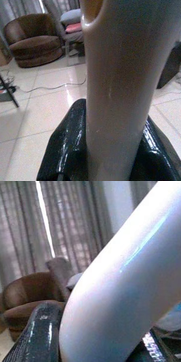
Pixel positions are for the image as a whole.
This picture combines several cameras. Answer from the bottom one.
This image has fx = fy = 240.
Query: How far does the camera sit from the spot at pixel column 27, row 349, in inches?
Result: Approximately 2.3 inches.
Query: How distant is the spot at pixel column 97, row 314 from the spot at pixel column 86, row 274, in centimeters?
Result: About 1.2 centimeters.
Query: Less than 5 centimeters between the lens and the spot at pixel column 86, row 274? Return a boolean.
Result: False
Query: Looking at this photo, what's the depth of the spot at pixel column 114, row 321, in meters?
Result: 0.060 meters or so.
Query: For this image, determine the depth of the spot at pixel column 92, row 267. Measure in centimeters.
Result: Around 6.7 centimeters.
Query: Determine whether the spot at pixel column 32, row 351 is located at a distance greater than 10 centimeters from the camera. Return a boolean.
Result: False
